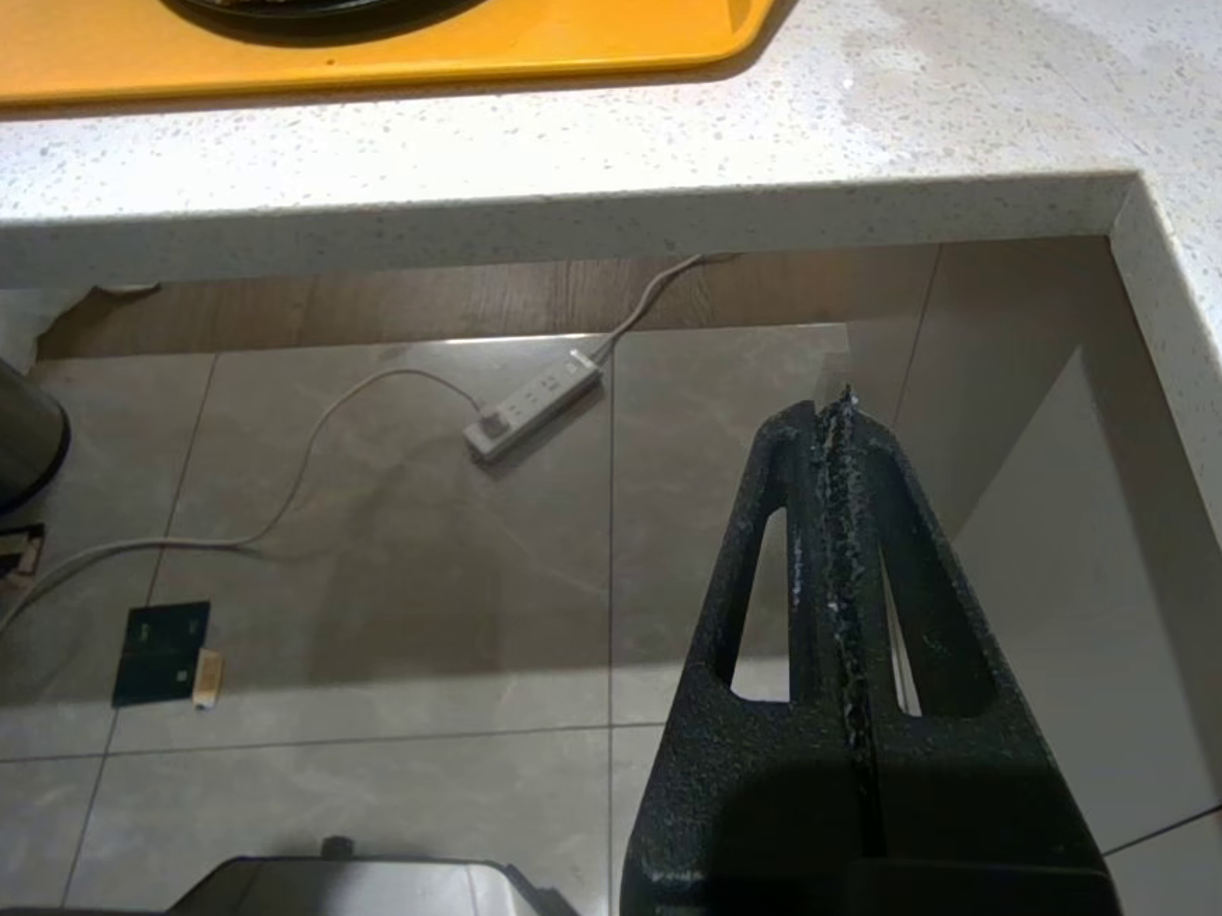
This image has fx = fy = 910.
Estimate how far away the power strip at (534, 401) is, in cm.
130.1
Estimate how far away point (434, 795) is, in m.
1.050
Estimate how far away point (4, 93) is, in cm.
36.8
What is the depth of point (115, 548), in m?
1.206
